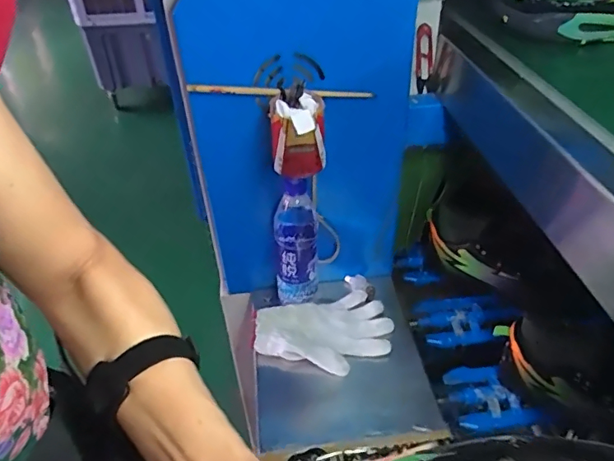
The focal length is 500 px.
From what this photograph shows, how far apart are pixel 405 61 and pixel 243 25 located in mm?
273

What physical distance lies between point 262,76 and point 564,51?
372 millimetres

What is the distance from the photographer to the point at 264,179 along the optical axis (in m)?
0.72

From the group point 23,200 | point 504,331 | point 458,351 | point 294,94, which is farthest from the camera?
point 458,351

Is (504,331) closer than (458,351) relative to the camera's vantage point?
Yes

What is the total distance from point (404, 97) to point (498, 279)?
33.4 cm

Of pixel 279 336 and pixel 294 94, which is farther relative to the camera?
pixel 279 336

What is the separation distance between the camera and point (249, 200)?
0.75 meters

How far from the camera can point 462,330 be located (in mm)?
781

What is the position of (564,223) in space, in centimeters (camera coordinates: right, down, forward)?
(20.6, -0.6, 40.0)

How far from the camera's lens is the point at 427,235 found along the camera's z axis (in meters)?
0.88

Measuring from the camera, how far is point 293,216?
2.321 ft

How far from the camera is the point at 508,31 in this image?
0.61 metres

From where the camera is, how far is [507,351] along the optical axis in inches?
26.72

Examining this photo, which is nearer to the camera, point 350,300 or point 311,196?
point 311,196

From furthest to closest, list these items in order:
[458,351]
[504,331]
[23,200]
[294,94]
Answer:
[458,351] > [504,331] > [294,94] > [23,200]

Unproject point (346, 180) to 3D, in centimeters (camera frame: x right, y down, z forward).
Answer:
(6.3, -7.9, 78.6)

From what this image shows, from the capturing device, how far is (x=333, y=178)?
79.5cm

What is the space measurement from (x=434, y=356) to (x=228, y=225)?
1.231 feet

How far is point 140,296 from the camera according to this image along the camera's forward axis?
1.209ft

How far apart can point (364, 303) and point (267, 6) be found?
18.84 inches

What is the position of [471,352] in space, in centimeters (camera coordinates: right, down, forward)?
(24.4, 18.2, 74.1)

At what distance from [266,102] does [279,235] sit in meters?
0.19
